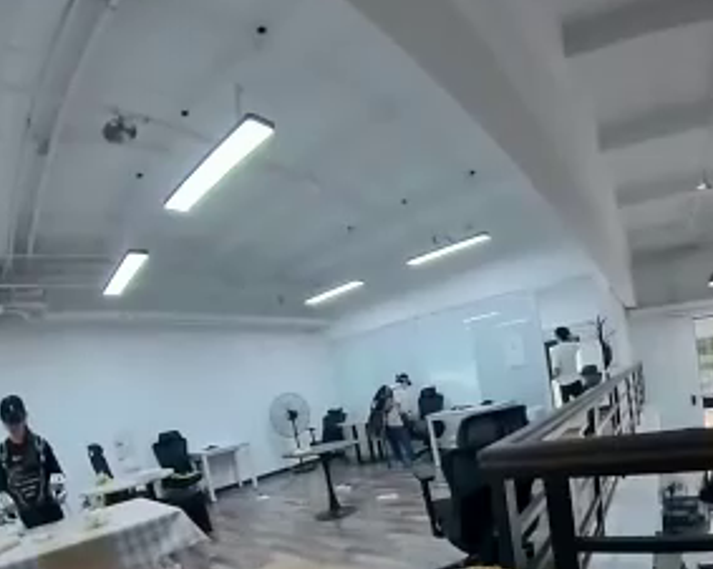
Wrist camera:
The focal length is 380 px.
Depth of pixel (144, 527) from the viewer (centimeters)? Approx. 178 cm
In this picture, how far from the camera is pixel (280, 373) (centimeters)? Approx. 746 cm
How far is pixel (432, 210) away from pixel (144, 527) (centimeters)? Approx. 506 cm
